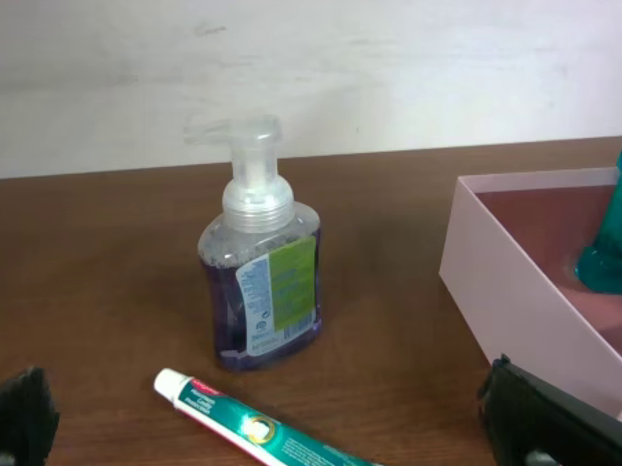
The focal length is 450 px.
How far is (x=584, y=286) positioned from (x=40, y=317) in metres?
0.44

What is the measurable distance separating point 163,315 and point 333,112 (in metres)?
0.36

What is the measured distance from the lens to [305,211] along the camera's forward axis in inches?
10.89

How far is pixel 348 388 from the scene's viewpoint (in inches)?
11.63

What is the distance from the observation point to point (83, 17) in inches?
19.35

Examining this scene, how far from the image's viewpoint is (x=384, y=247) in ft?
1.42

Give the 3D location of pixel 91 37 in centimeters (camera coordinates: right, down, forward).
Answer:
(-25.9, -23.0, 50.4)

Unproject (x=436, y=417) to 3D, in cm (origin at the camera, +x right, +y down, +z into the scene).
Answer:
(7.5, 11.2, 27.8)

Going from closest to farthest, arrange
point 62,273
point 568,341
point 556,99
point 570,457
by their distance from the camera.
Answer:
point 570,457 → point 568,341 → point 62,273 → point 556,99

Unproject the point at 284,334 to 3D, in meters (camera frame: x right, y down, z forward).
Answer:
(-0.018, 0.068, 0.300)

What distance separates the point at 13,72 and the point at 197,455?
0.51 m

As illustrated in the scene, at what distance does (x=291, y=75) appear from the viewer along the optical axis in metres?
0.56

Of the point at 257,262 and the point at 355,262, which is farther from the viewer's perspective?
the point at 355,262

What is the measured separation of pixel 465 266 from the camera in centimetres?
34.3

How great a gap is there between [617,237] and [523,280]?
0.14m

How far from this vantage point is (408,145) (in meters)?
0.63

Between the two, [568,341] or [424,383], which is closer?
[568,341]

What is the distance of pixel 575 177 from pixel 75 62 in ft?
1.76

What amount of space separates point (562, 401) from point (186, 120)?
1.842ft

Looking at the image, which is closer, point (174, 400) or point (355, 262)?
point (174, 400)

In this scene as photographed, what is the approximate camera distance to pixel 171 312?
35.5 cm

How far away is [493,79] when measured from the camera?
59.9 centimetres

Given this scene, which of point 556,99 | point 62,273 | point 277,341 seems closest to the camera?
point 277,341
